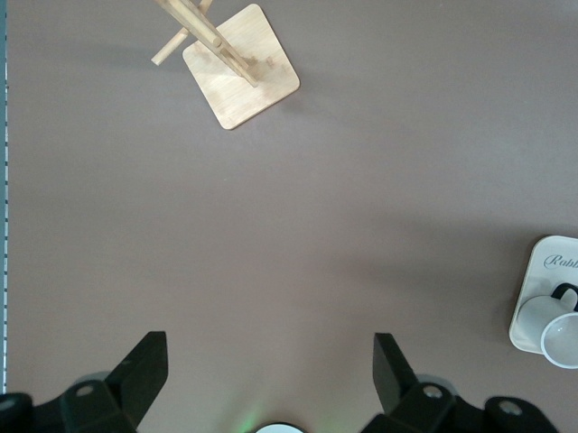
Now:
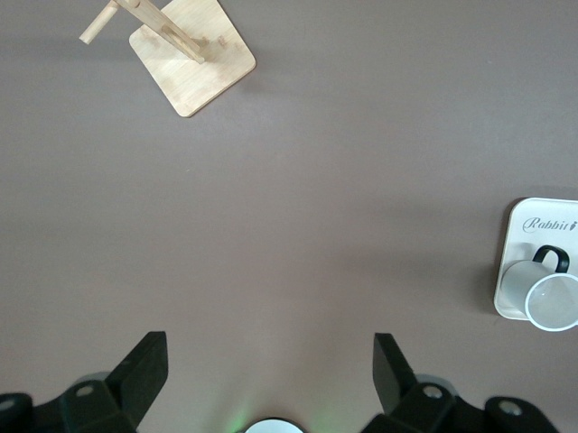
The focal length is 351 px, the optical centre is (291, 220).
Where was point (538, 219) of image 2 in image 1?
[560, 257]
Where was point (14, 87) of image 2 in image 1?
[72, 88]
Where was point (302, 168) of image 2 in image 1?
[334, 187]
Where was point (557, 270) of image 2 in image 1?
[575, 308]
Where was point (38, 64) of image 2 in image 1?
[96, 69]
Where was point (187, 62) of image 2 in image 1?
[235, 79]
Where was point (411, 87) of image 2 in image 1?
[446, 119]
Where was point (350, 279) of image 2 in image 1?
[370, 297]
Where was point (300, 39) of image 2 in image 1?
[344, 65]
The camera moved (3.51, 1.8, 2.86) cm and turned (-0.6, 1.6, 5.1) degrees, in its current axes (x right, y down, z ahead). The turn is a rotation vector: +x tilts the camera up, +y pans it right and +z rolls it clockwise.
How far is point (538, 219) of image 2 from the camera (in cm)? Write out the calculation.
In image 1: (560, 257)
Lens distortion: small
Corrected for the turn = (560, 257) rotated by (0.6, -1.6, -5.1) degrees = (547, 229)
Parallax in y = 229 - 219 = 10 px
Pixels from centre = 229 - 220 = 9 px
Depth = (focal length · move down - pixels from centre · move ahead) / parallax = (351 · 1.8 - 9 · 2.86) / 10 = (631.8 - 25.74) / 10 = 606.06 / 10 = 60.6 cm
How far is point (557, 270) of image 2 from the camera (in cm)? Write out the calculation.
In image 1: (575, 308)
Lens distortion: small
Corrected for the turn = (575, 308) rotated by (0.6, -1.6, -5.1) degrees = (565, 278)
Parallax in x = 565 - 557 = 8 px, too small to triangulate
Depth by eye ≈ 54.5 cm
